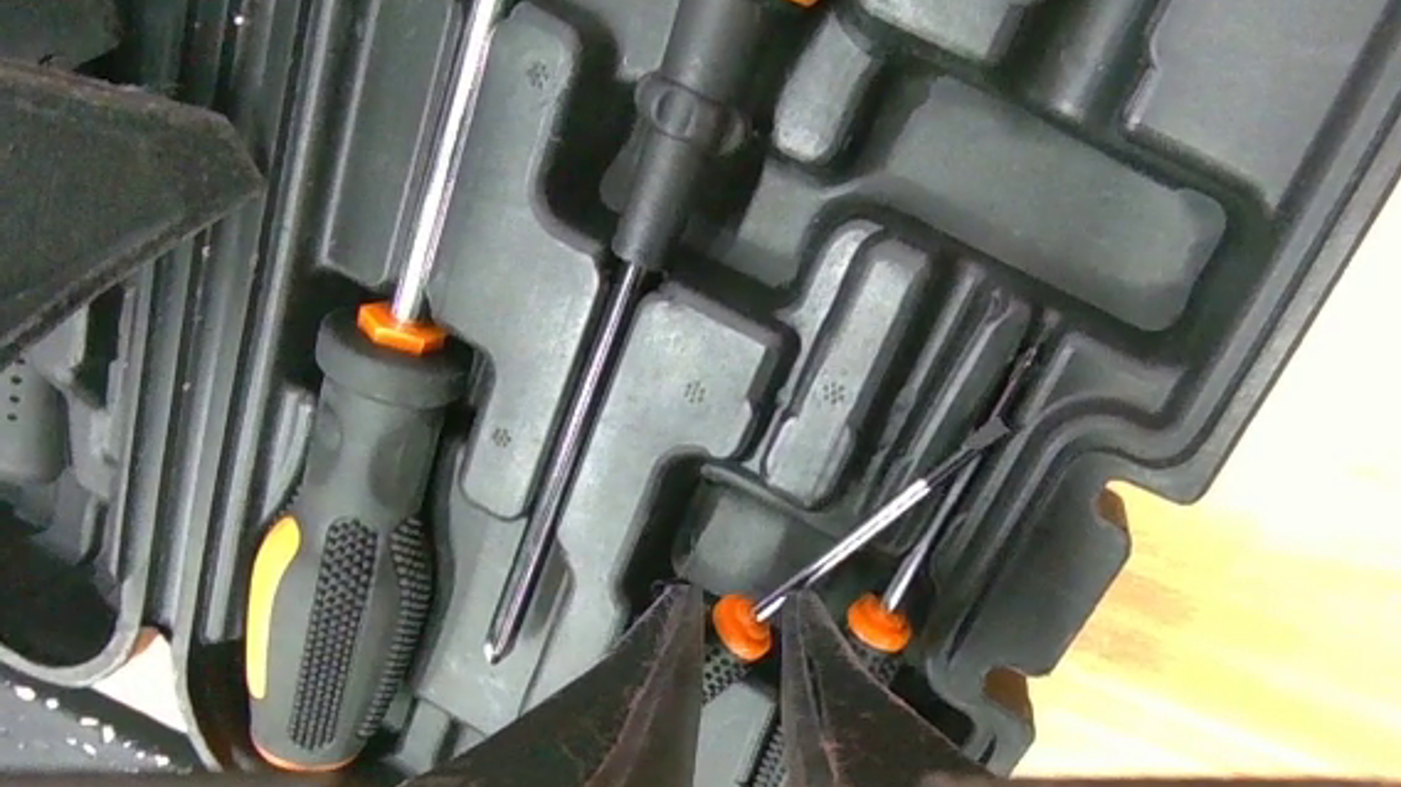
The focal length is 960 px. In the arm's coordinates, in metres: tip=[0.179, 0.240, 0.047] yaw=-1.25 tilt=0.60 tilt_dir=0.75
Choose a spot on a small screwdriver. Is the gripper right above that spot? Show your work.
Small screwdriver: pixel (864, 534)
Where the gripper would land: (765, 581)
Error right in the picture: about 0.018 m
Error up in the picture: about 0.012 m
Picture right, in the arm's axes = (cos(yaw), sin(yaw)) = (cos(-1.25), sin(-1.25)) = (0.315, -0.949)
Picture up, in the arm's axes = (-sin(yaw), cos(yaw)) = (0.949, 0.315)
Move = error right * picture right + error up * picture up = 0.018 * (0.315, -0.949) + 0.012 * (0.949, 0.315) = (0.017, -0.013) m
Target = tip + move = (0.179, 0.240) + (0.017, -0.013) = (0.196, 0.227) m
Length of the move = sqrt(0.017^2 + (-0.013)^2) = 0.021 m
Lined up (within 0.02 m)? 0.021 >= 0.02, so no
